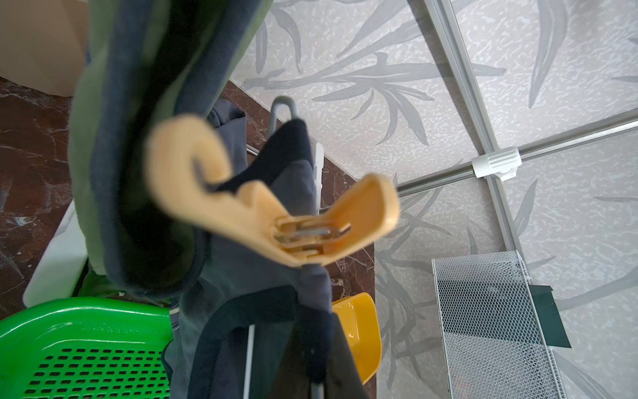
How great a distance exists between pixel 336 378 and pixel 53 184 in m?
0.387

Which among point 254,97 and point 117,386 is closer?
point 117,386

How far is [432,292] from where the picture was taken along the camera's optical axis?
667mm

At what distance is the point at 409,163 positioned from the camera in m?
0.738

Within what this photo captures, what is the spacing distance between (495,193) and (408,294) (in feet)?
1.221

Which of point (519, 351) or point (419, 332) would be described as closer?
point (519, 351)

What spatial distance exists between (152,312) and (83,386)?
12.1cm

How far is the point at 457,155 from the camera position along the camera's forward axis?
0.686 meters

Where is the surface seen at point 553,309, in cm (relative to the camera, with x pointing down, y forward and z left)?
(21.9, 47.2, -50.1)

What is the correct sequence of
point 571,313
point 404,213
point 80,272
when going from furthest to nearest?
point 404,213 → point 571,313 → point 80,272

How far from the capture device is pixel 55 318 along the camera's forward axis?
189 millimetres

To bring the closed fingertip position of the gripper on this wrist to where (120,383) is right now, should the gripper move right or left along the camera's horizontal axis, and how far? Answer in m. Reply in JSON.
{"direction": "left", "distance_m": 0.234}

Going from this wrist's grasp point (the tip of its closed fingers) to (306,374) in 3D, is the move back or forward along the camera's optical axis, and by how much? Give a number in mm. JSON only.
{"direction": "back", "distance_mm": 32}

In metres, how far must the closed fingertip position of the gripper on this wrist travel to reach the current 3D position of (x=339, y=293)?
0.531

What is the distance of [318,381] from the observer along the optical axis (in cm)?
6.2

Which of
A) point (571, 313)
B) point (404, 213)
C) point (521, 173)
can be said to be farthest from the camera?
point (404, 213)

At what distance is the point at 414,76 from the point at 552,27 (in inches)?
8.67

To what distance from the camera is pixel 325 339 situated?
67mm

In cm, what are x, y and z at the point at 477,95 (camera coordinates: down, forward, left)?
(-20.1, 46.4, -33.3)

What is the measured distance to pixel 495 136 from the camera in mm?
604

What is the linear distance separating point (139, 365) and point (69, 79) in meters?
0.334

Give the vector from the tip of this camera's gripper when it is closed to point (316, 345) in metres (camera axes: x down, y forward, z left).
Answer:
(-0.010, -0.030, 0.000)

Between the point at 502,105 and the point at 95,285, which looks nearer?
the point at 95,285

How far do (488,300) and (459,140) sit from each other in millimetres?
391

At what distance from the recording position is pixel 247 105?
1.680 feet

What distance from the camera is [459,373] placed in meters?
0.481

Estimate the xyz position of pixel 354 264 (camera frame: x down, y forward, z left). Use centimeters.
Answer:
(18.4, 66.4, -10.9)
